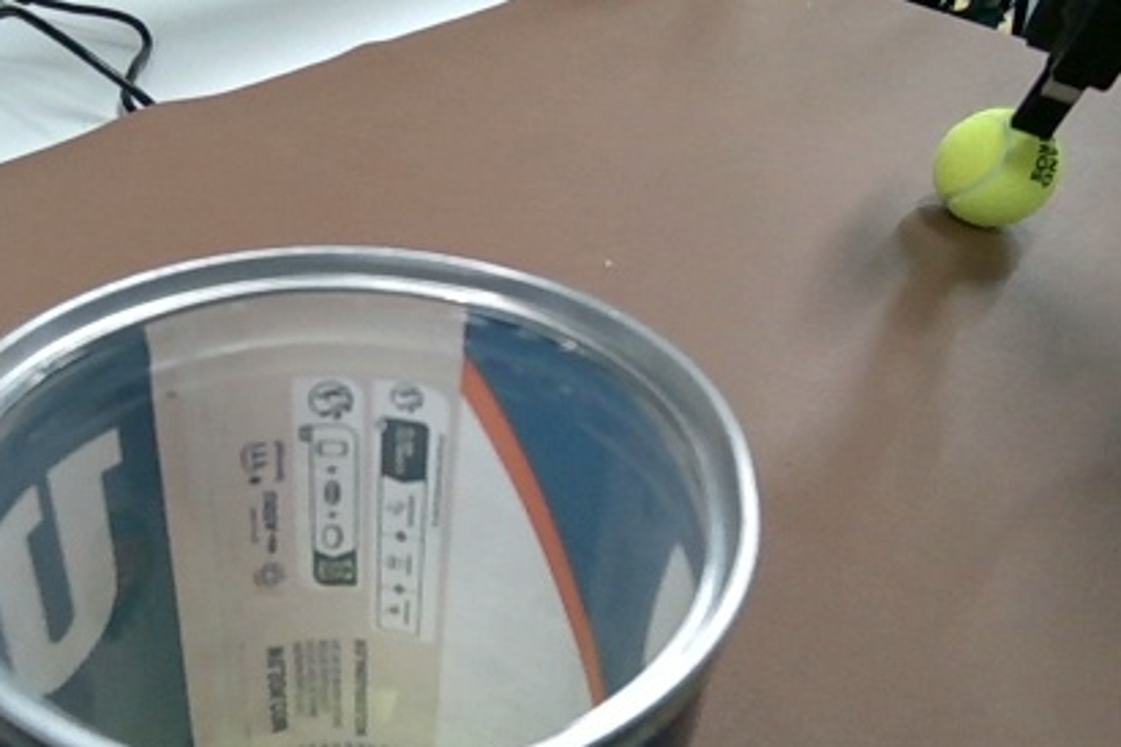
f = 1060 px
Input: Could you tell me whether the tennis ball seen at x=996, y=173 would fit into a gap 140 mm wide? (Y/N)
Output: Y
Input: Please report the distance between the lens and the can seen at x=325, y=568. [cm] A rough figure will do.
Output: 18 cm
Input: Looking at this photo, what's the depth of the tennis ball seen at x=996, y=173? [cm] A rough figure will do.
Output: 60 cm
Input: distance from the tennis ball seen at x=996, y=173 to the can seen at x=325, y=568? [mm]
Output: 572 mm
